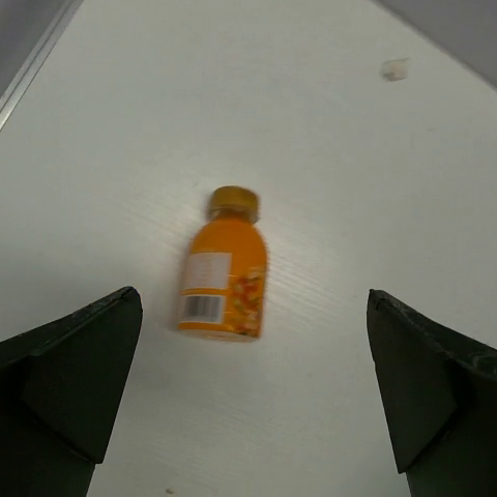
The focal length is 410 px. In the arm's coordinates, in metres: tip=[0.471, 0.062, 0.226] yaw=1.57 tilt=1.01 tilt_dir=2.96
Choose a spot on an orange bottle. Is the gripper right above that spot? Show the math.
Orange bottle: pixel (223, 290)
Going straight down, the gripper lands at: (204, 295)
Offset right in the picture ≈ 0.012 m
Offset up in the picture ≈ 0.004 m
Picture right, in the arm's axes = (cos(yaw), sin(yaw)) = (cos(1.57), sin(1.57)) = (0.001, 1.000)
Picture up, in the arm's axes = (-sin(yaw), cos(yaw)) = (-1.000, 0.001)
Move = offset right * picture right + offset up * picture up = 0.012 * (0.001, 1.000) + 0.004 * (-1.000, 0.001) = (-0.004, 0.012) m
New position = tip + move = (0.471, 0.062) + (-0.004, 0.012) = (0.467, 0.074) m
Distance to move = sqrt((-0.004)^2 + 0.012^2) = 0.013 m
Lined up (within 0.02 m)? 0.013 < 0.02, so yes
